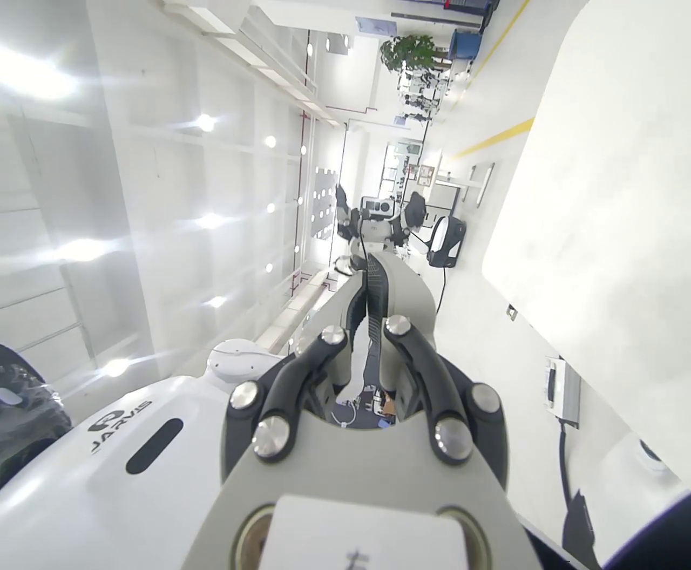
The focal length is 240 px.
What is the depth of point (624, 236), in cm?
29.5
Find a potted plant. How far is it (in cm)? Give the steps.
Pixel: (418, 52)
Endpoints: (380, 54), (440, 50)
Span in the image = √((440 - 380)² + (54 - 50)²) = 60 px
Physical span ≈ 110.7 cm
Distance = focal length · physical span / span in the image = 240 · 110.7 / 60 = 442.8 cm
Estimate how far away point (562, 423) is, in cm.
104.5
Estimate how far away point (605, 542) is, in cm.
48.7
